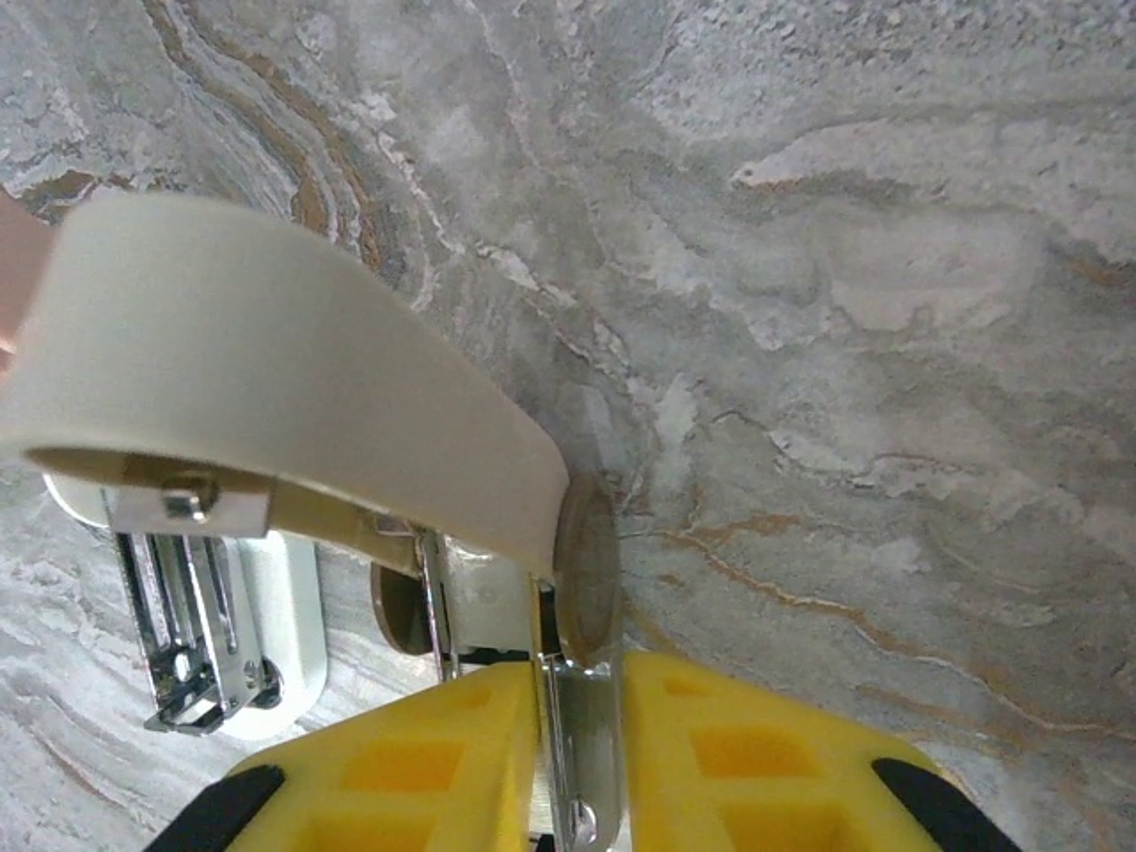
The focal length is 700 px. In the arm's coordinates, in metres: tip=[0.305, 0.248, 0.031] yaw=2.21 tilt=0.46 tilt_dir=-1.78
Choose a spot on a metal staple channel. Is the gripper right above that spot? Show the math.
Metal staple channel: pixel (181, 622)
Where the gripper would land: (578, 689)
Offset right in the picture ≈ -0.066 m
Offset up in the picture ≈ 0.003 m
Picture right, in the arm's axes = (cos(yaw), sin(yaw)) = (cos(2.21), sin(2.21)) = (-0.597, 0.803)
Picture up, in the arm's axes = (-sin(yaw), cos(yaw)) = (-0.803, -0.597)
Move = offset right × picture right + offset up × picture up = -0.066 × (-0.597, 0.803) + 0.003 × (-0.803, -0.597) = (0.037, -0.055) m
Goal = tip + move = (0.305, 0.248) + (0.037, -0.055) = (0.342, 0.193) m
Distance to move = √(0.037² + (-0.055)²) = 0.066 m
Lined up (within 0.02 m)? 0.066 ≥ 0.02, so no
